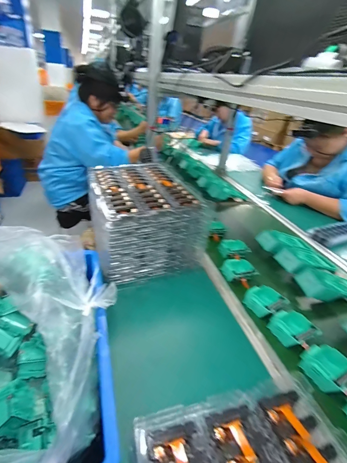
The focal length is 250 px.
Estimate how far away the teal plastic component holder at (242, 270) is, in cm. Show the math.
Opposite edges: (221, 272), (253, 266)
Physical span ≈ 9.6 cm
Apparent span = √((253 − 221)² + (272 − 266)²) = 33 px
Depth = focal length × physical span / apparent span = 250 × 9.6 / 33 = 72.7 cm
